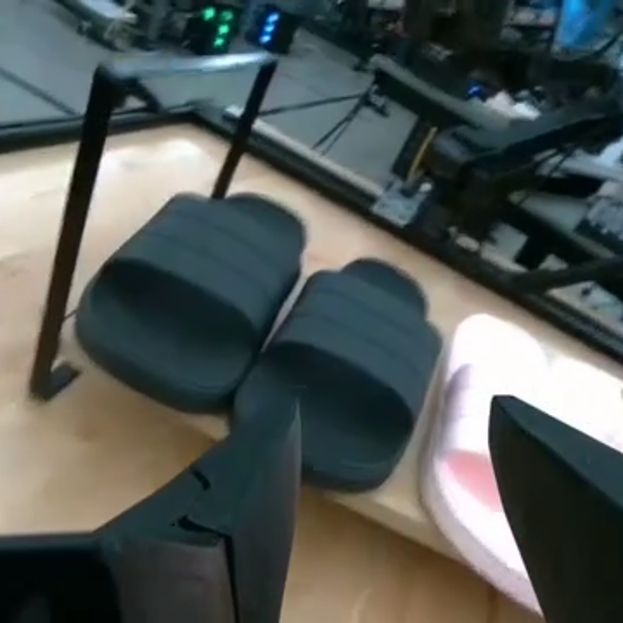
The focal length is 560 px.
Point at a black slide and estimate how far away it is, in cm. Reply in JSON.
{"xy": [346, 364], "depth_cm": 28.5}
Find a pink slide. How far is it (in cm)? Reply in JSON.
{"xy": [500, 364], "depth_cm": 38.1}
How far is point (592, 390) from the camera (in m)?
0.432
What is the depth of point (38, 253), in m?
0.400
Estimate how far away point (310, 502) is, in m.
0.327
